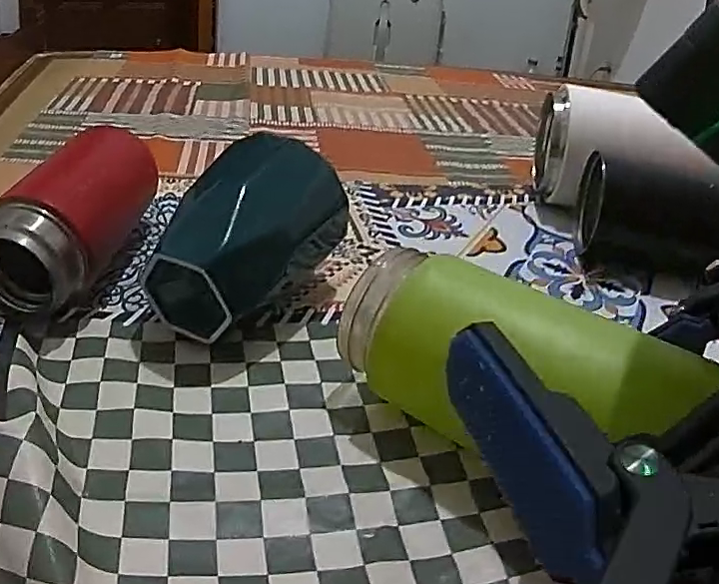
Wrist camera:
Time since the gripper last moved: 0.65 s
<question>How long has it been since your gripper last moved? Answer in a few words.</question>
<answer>0.65 s</answer>
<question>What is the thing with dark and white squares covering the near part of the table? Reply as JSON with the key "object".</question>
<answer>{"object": "tablecloth"}</answer>
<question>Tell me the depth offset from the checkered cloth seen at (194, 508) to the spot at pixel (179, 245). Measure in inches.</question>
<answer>1.7</answer>
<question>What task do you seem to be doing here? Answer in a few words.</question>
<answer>Grasping the lime-green cylinder</answer>
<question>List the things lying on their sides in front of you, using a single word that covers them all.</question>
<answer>Containers</answer>
